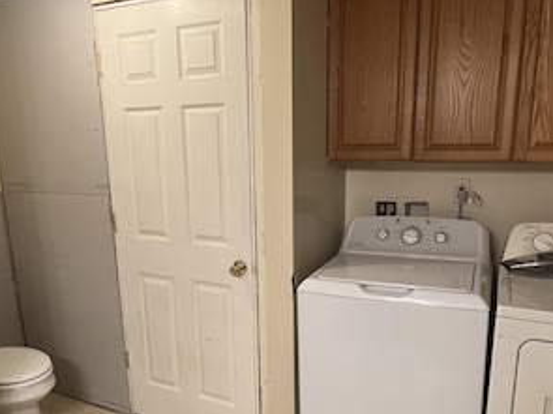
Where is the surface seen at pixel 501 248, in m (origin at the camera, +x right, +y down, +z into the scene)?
(1.01, 0.20, 2.12)

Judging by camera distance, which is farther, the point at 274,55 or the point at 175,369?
the point at 175,369

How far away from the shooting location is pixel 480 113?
1.90 metres

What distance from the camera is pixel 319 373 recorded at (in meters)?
1.77

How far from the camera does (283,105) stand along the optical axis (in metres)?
1.81

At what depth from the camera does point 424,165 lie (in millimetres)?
2226

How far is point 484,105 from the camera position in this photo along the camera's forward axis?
6.20 feet

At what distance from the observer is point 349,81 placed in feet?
6.82

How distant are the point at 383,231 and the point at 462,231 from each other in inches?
13.1

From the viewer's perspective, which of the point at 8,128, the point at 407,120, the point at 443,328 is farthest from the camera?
the point at 8,128

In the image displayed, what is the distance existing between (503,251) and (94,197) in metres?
1.91

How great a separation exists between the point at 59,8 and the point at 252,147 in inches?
45.5

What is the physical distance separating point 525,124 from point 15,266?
2606 mm

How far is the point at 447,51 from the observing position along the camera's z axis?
1.92 m

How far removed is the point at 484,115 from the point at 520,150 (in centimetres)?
19

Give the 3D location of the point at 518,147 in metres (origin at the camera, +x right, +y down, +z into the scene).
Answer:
(0.92, -0.21, 1.86)

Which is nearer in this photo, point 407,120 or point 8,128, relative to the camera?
point 407,120

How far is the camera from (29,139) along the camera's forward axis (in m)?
2.39

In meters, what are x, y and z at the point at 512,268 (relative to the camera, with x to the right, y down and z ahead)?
(0.94, 0.26, 1.87)

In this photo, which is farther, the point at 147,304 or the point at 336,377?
the point at 147,304

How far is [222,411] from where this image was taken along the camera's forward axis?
85.1 inches

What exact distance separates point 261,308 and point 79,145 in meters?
1.18

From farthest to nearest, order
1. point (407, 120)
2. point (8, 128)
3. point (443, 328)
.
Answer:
point (8, 128)
point (407, 120)
point (443, 328)
